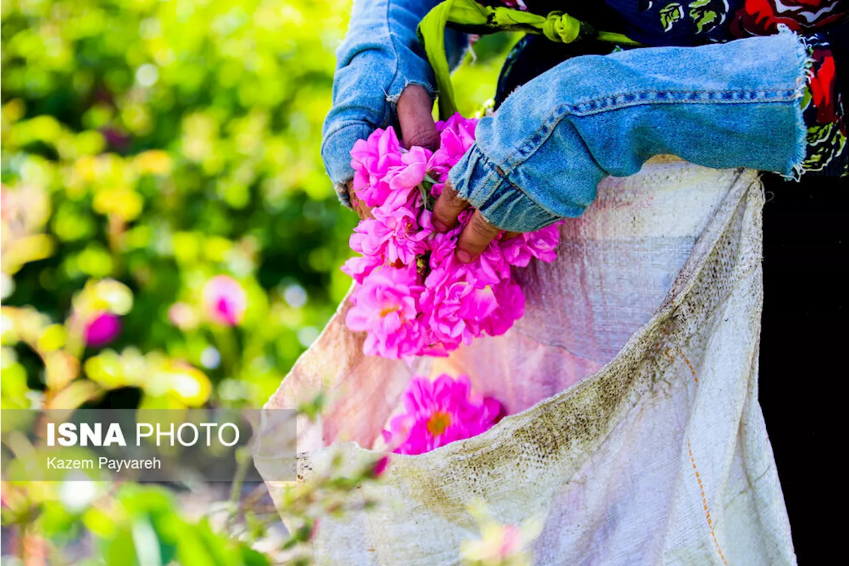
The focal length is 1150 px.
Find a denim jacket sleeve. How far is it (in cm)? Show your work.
Position in the image: (635, 124)
Edge pixels: (449, 178), (806, 75)
Size in pixels = √((806 - 449)² + (178 - 75)²) = 372 px
True size ≈ 24.0 cm
Depth = focal length · true size / size in pixels = 1150 · 24.0 / 372 = 74.2 cm
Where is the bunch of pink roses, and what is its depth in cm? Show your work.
Position in the image: (424, 255)
Edge pixels: (390, 127), (452, 348)
Size in pixels = √((452 - 390)² + (348 - 127)²) = 230 px
True size ≈ 16.8 cm
Depth = focal length · true size / size in pixels = 1150 · 16.8 / 230 = 84.0 cm
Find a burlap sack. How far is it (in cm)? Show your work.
Position in the image: (587, 396)
Edge pixels: (315, 545), (761, 302)
Size in pixels = √((761 - 315)² + (545 - 302)²) = 508 px
True size ≈ 36.1 cm
Depth = focal length · true size / size in pixels = 1150 · 36.1 / 508 = 81.7 cm
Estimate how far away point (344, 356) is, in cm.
98.9
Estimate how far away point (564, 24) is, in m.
0.86
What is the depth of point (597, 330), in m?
0.87
